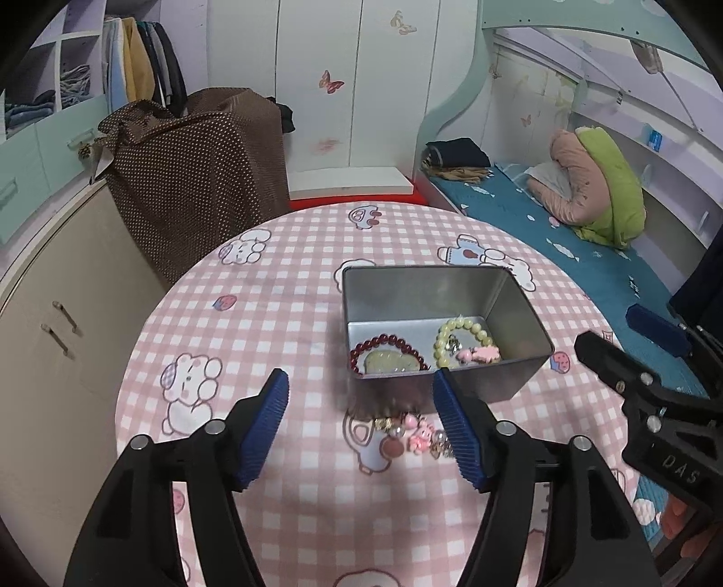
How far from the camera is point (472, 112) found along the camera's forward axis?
1.26 metres

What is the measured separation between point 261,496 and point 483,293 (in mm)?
248

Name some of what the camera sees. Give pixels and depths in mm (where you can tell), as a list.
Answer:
- brown dotted cover (198, 180): 626 mm
- dark red bead bracelet (374, 345)
- pink charm (481, 355): 226 mm
- grey metal tin (519, 302): 205 mm
- pale yellow bead bracelet (456, 325)
- pink checked round table (280, 307): 269 mm

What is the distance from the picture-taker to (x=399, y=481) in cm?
16.3

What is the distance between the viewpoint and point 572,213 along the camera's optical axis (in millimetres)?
1024

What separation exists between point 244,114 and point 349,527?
913 mm

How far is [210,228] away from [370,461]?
2.591 feet

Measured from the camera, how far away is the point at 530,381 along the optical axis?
0.716ft

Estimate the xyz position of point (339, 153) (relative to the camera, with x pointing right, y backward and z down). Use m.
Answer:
(-0.132, -1.378, -0.823)

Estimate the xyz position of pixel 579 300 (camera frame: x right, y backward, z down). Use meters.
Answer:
(0.299, -0.300, -0.004)

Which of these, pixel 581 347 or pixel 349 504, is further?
pixel 349 504

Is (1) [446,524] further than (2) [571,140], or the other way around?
(2) [571,140]

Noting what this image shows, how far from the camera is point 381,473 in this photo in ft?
0.55

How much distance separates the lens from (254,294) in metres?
0.28

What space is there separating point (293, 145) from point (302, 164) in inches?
4.82

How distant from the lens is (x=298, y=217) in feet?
1.29

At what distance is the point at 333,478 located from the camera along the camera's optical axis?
0.16m

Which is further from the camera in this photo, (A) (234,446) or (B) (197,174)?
(B) (197,174)
